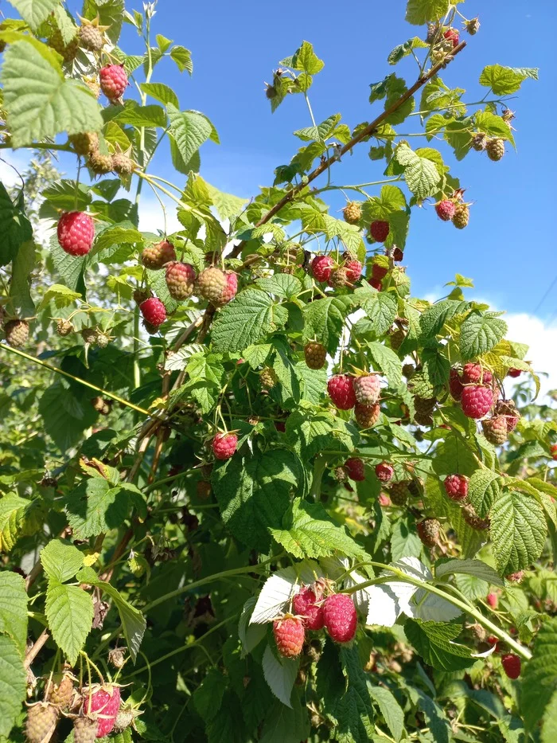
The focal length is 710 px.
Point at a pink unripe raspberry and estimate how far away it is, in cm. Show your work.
Pixel: (309, 608)
Edges: (301, 586), (316, 629)
Apparent size = √((316 - 301)² + (629 - 586)²) = 46 px
Real size ≈ 2.2 cm
Depth = focal length × real size / apparent size = 710 × 2.2 / 46 = 34.0 cm
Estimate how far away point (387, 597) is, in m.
0.360
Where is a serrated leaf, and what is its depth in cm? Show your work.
Pixel: (516, 531)
Edges: (516, 572), (517, 492)
Apparent size = √((517 - 516)² + (572 - 492)²) = 80 px
Real size ≈ 4.0 cm
Depth = focal length × real size / apparent size = 710 × 4.0 / 80 = 35.5 cm
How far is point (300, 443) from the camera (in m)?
0.397
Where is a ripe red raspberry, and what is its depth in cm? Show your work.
Pixel: (102, 706)
Edges: (100, 686), (103, 737)
Apparent size = √((103 - 100)² + (737 - 686)²) = 51 px
Real size ≈ 2.4 cm
Depth = focal length × real size / apparent size = 710 × 2.4 / 51 = 33.4 cm
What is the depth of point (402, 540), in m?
0.499
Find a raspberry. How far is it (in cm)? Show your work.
Pixel: (340, 617)
Edges: (336, 593), (343, 642)
Apparent size = √((343 - 336)² + (642 - 593)²) = 49 px
Real size ≈ 2.3 cm
Depth = focal length × real size / apparent size = 710 × 2.3 / 49 = 33.3 cm
